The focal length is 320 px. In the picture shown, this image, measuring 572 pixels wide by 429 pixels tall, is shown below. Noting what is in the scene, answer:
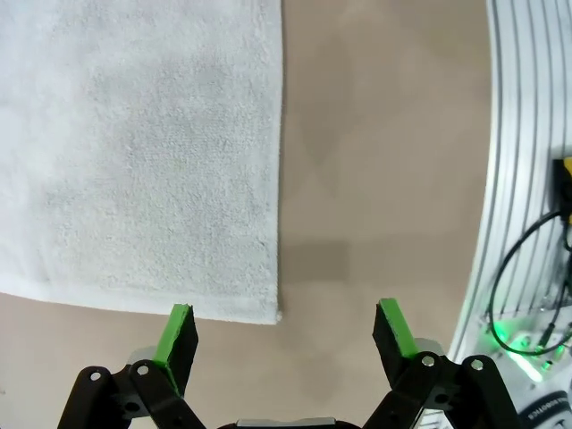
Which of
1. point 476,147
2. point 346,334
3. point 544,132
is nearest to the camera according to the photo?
point 476,147

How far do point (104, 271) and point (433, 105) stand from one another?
232 millimetres

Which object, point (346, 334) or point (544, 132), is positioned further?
point (544, 132)

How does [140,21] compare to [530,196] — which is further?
[530,196]

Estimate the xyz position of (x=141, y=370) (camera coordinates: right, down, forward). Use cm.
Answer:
(-4.6, 4.8, 9.0)

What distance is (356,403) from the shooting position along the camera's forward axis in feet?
0.75

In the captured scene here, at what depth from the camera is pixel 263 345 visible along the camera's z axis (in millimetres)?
210

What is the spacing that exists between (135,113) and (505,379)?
0.50m

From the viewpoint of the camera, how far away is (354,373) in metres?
0.22

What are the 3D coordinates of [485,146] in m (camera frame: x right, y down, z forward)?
(0.123, -0.046, 0.169)

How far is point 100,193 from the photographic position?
17.9 cm

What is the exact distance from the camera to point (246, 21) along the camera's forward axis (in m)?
0.15

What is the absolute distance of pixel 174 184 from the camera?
17.7 centimetres

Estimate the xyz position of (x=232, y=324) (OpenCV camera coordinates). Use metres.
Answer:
(-0.034, 0.069, 0.205)

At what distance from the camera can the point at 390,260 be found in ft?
0.63

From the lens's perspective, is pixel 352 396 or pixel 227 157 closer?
pixel 227 157

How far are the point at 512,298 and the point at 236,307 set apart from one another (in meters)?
0.38

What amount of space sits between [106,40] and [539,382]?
1.825 ft

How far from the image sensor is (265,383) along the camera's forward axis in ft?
0.73

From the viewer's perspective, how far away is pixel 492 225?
0.33 m

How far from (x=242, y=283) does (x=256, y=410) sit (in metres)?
0.12

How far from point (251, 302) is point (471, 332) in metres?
0.34

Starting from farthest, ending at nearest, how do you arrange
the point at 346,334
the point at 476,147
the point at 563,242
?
the point at 563,242, the point at 346,334, the point at 476,147
